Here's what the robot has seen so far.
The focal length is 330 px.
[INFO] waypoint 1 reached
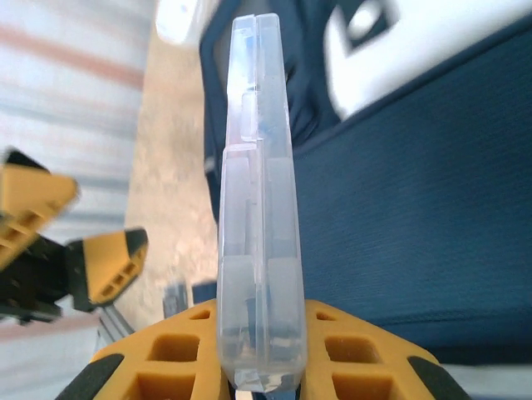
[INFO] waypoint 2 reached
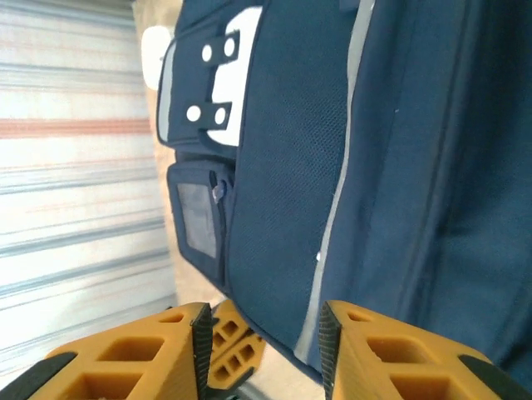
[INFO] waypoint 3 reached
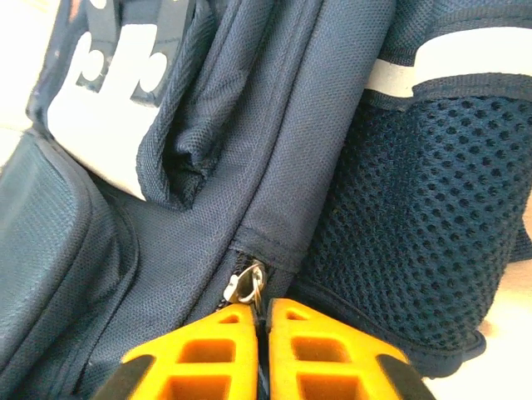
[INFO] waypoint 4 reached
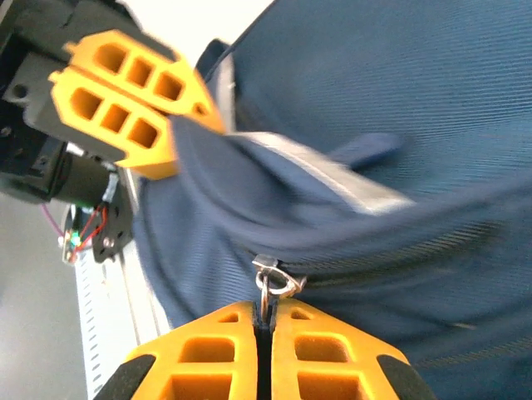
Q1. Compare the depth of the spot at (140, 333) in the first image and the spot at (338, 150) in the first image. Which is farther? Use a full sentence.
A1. Between the spot at (338, 150) in the first image and the spot at (140, 333) in the first image, the one that lies farther from the camera is the spot at (338, 150) in the first image.

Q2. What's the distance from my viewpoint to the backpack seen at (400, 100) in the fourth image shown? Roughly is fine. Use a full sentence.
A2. The camera sees the backpack seen at (400, 100) in the fourth image shown at a depth of 13 cm.

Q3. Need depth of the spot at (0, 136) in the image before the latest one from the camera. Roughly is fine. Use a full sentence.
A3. From where the picture was taken, the spot at (0, 136) in the image before the latest one is about 57 cm away.

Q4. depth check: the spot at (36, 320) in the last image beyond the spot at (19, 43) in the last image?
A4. Yes.

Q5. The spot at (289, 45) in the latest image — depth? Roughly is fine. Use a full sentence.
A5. Along the camera's viewing axis, the spot at (289, 45) in the latest image is 19 cm out.

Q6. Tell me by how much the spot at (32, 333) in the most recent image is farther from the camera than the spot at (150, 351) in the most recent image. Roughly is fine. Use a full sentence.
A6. The spot at (32, 333) in the most recent image is more remote from the camera than the spot at (150, 351) in the most recent image by 38 cm.

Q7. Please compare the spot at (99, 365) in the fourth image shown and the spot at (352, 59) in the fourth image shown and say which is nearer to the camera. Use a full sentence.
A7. Checking the spot at (99, 365) in the fourth image shown against the spot at (352, 59) in the fourth image shown, the one with less depth is the spot at (352, 59) in the fourth image shown.

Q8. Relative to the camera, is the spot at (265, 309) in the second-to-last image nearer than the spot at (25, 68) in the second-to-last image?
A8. Yes.

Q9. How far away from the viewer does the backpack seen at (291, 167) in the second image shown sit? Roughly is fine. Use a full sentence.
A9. Relative to the camera, the backpack seen at (291, 167) in the second image shown sits at a depth of 21 cm.

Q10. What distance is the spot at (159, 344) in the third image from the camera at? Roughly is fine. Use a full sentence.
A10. The spot at (159, 344) in the third image lies at roughly 7 cm from the camera.

